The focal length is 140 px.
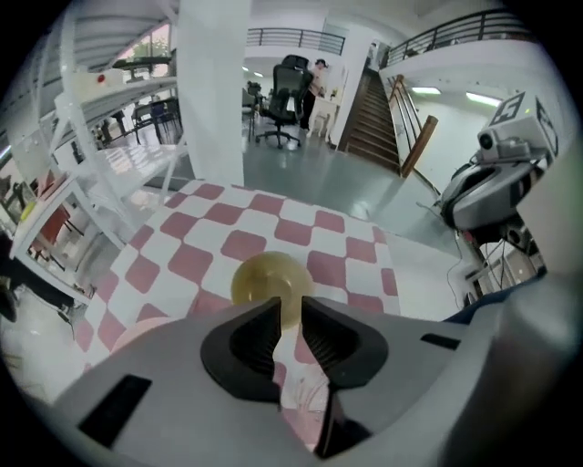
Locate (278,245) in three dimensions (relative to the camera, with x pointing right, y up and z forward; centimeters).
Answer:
(-2.4, -3.1, 30.3)

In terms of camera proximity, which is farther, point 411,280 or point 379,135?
point 379,135

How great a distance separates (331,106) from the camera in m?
1.941

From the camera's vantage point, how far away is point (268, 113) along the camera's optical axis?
142.0 cm

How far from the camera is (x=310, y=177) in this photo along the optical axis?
4.783 feet

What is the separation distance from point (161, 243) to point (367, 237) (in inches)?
20.91

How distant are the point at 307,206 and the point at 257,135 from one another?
2.388 m

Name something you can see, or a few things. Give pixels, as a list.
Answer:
- yellow-brown bowl (271, 278)

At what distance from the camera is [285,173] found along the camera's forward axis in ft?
4.725

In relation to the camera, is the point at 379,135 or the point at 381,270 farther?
the point at 379,135

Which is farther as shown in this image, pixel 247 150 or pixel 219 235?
pixel 247 150

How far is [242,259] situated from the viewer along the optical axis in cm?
27.0

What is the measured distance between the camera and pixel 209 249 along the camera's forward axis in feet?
0.893

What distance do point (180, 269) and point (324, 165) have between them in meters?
1.899

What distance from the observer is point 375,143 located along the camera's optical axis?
2206 mm

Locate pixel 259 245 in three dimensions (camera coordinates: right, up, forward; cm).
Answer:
(-6.6, -3.1, 29.6)

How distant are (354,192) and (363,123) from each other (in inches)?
84.23

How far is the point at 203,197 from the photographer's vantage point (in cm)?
37.3
